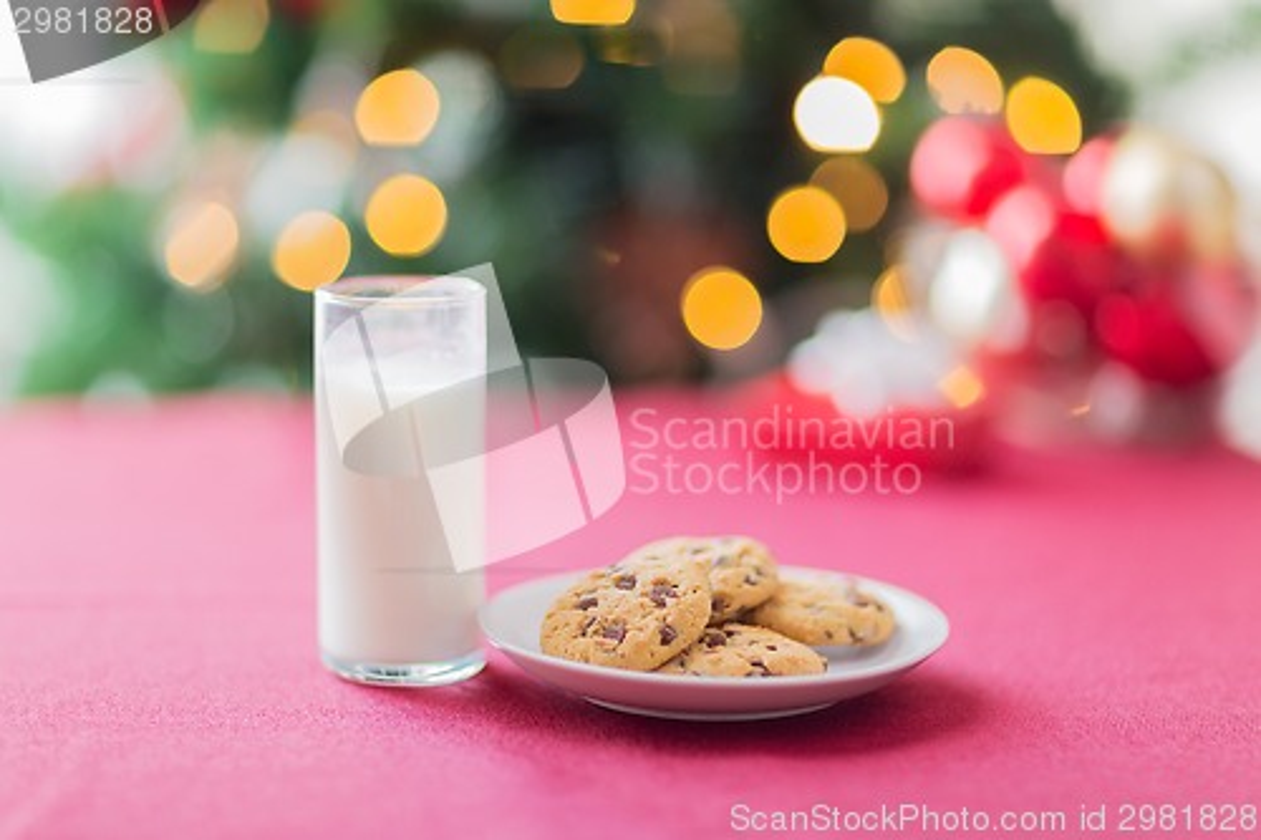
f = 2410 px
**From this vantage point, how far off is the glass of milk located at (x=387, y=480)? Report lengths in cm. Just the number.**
91.3

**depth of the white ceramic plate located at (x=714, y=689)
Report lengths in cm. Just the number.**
82.9

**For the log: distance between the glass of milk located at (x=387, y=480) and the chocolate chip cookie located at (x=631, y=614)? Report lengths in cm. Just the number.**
11.6

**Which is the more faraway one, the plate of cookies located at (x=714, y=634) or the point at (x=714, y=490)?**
point at (x=714, y=490)

